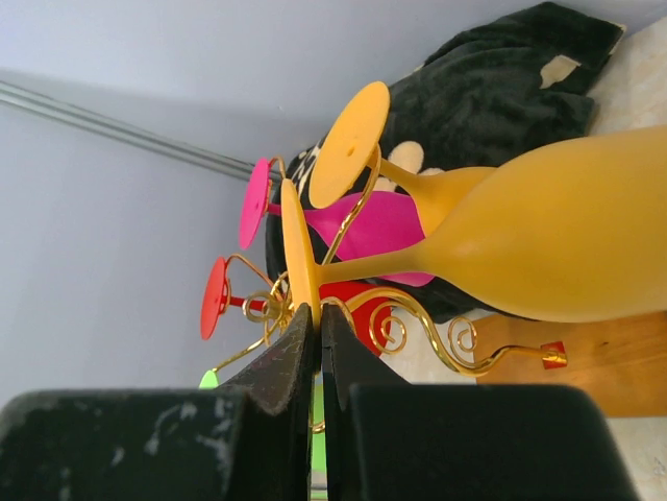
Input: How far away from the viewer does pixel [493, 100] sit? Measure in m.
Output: About 0.432 m.
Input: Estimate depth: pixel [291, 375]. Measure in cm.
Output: About 8.2 cm.
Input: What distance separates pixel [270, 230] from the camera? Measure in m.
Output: About 0.769 m.
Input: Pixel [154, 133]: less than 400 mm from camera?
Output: Nope.
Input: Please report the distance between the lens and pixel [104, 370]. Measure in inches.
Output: About 30.3 in.
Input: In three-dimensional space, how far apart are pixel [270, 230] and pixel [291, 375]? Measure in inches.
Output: About 27.5 in.
